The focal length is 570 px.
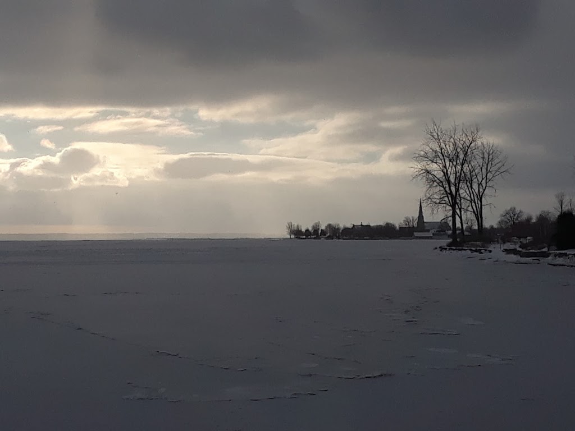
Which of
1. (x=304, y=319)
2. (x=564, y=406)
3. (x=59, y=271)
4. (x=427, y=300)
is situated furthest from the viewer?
(x=59, y=271)

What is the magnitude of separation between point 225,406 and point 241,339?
8.83 ft

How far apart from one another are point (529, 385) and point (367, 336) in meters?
2.65

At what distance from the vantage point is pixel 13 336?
7.74m

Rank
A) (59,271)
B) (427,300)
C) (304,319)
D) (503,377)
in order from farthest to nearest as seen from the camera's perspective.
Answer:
(59,271) → (427,300) → (304,319) → (503,377)

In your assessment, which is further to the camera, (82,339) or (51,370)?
(82,339)

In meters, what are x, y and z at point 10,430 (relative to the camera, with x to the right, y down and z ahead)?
(-2.01, 1.56, 4.15)

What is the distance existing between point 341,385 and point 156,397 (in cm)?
166

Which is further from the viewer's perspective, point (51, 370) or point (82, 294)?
point (82, 294)

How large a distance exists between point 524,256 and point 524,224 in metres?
28.4

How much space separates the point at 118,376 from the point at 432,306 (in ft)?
20.7

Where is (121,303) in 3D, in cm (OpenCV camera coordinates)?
(-321, 170, 1103)

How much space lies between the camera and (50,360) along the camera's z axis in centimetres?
640

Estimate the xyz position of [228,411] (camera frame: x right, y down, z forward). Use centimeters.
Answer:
(-47, 157, 458)

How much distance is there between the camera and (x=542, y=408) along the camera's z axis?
455 cm

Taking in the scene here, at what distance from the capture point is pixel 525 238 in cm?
4150

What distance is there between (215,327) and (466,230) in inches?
2125

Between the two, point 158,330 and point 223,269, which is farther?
point 223,269

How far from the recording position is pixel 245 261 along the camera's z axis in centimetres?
2753

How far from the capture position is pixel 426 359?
6.27 m

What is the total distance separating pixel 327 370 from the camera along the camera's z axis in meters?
5.81

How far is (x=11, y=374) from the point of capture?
5781mm

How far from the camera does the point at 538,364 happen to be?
5.95 m
